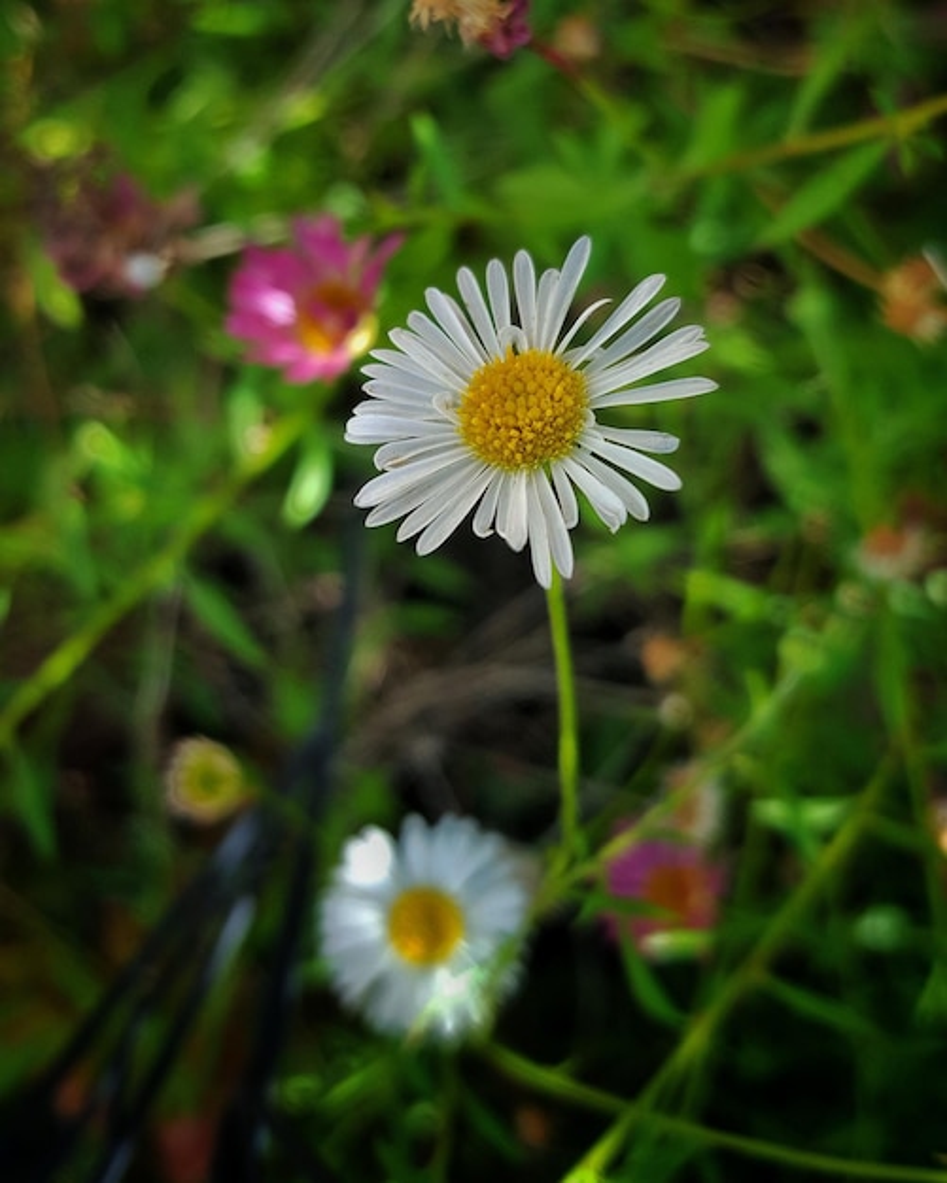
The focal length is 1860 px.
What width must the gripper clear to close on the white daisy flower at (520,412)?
The white daisy flower at (520,412): about 2.3 centimeters.
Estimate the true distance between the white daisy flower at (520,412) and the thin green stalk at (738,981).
I get 5.6 centimeters.
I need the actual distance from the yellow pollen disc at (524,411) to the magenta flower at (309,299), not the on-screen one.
Looks like 4.4 centimeters.
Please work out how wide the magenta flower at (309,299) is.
Around 1.5 centimeters across.
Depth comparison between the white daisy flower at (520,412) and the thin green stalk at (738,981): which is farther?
I'd go with the thin green stalk.
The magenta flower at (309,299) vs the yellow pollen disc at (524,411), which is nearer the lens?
Pretty sure it's the yellow pollen disc.
